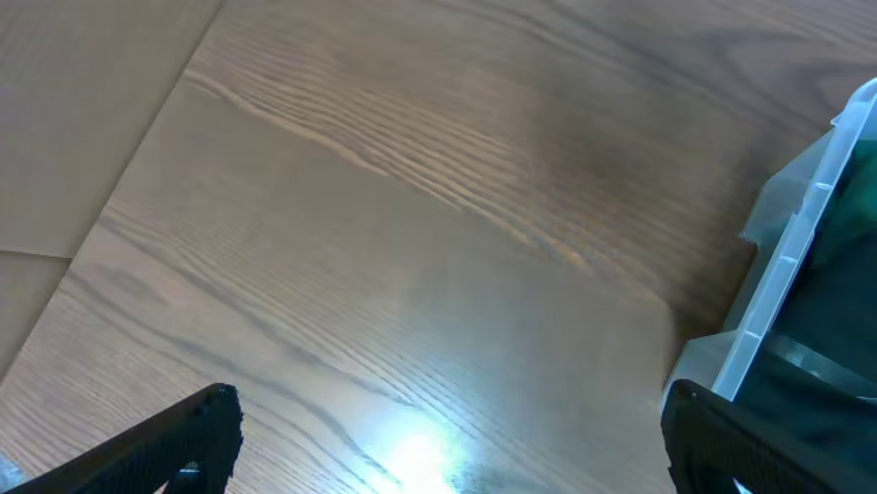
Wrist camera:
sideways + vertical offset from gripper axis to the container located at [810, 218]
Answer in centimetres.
Right: 22.3 centimetres / down: 2.9 centimetres.

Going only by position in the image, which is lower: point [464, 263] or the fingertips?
The fingertips.

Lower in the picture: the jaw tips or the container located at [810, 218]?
The jaw tips.

